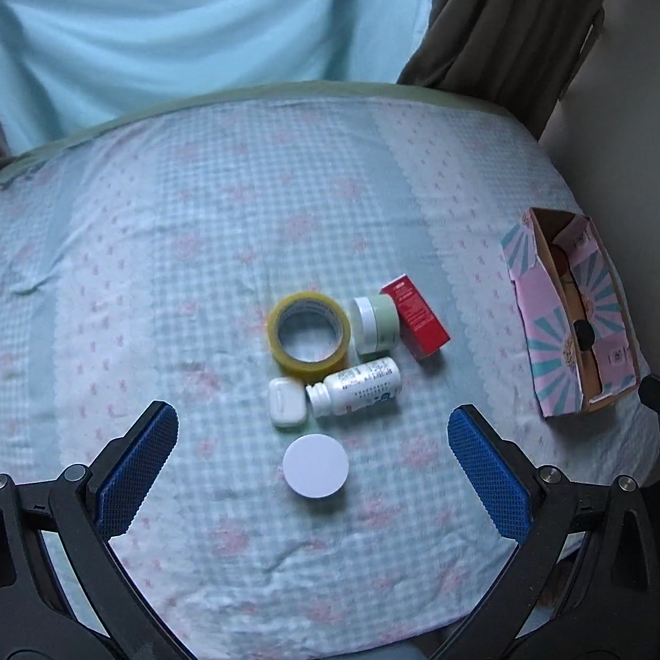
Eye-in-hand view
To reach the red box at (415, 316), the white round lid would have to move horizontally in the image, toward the right.
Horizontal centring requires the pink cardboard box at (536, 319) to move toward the left.
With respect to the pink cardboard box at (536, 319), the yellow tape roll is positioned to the left in the frame.
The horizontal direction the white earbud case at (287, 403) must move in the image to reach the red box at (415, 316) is right.
